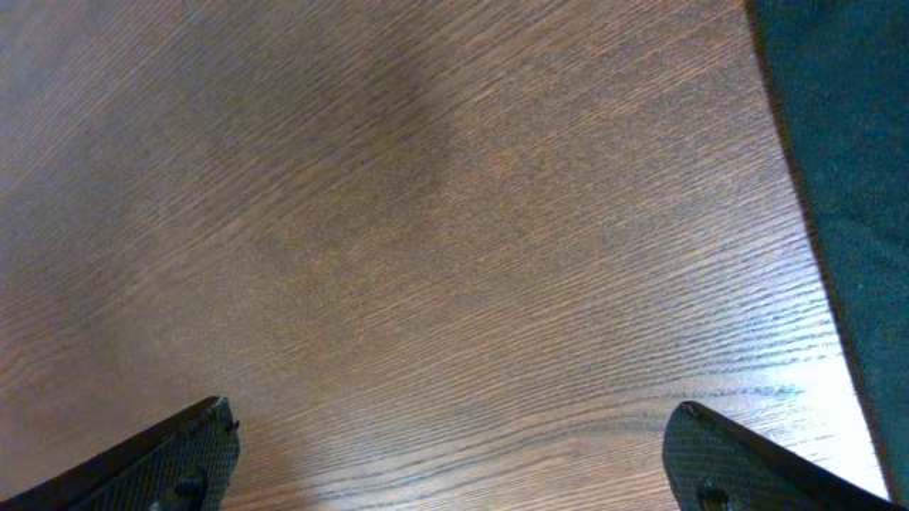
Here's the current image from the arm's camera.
Along the gripper's own axes, the dark cloth near (852, 185) is offset from the fingertips by 14.5 cm to the right, 2.5 cm up and 9.0 cm forward.
